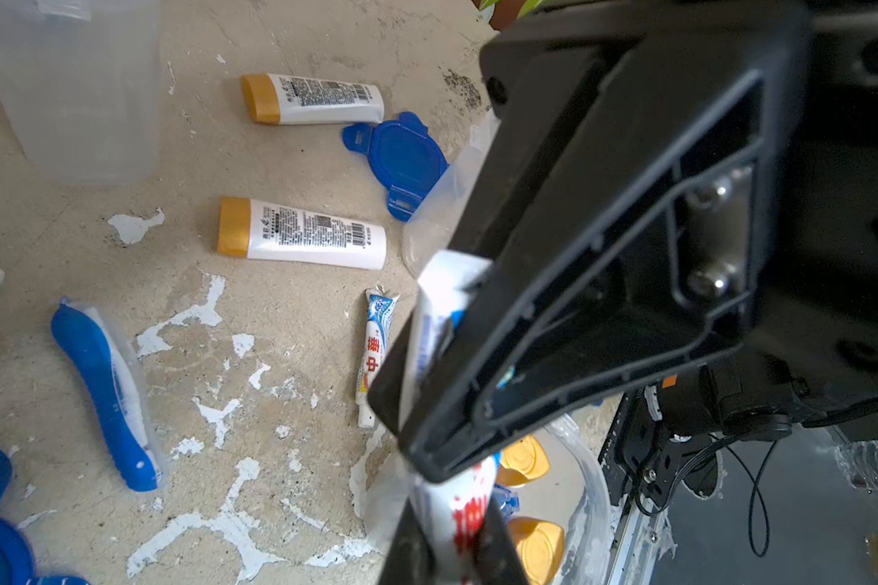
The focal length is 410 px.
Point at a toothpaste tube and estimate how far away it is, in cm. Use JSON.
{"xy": [90, 340], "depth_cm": 21.9}
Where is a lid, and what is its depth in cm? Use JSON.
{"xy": [409, 164], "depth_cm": 40.5}
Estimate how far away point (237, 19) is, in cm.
37.1
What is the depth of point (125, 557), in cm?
20.7
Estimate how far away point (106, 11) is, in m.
0.17
